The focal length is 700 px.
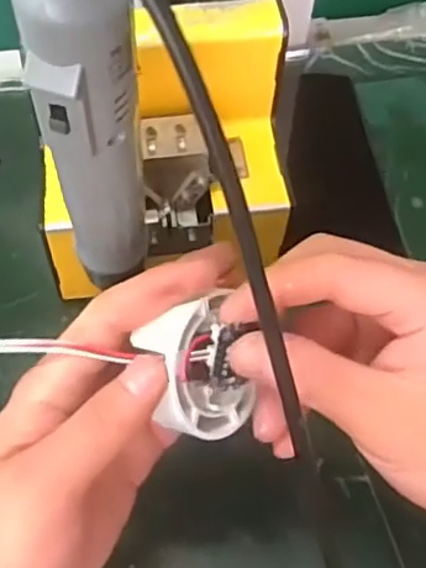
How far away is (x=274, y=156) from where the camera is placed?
0.360 m

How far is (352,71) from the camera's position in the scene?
494 mm

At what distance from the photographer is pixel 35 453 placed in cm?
23.9

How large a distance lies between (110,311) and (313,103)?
35.8cm

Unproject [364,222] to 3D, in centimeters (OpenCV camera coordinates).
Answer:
(11.8, -5.1, 56.5)

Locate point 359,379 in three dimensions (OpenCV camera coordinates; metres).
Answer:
(0.050, 0.031, 0.258)

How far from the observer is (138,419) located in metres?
0.244

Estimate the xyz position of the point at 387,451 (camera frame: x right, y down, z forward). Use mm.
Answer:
(59, 55, 262)

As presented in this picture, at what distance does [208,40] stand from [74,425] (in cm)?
18.2

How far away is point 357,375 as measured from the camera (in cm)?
25.8

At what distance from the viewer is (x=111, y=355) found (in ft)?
0.844

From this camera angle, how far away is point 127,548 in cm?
34.4

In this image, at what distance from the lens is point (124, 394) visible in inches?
9.73

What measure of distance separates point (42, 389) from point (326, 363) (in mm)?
100

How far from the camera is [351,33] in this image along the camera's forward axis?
1.704 feet
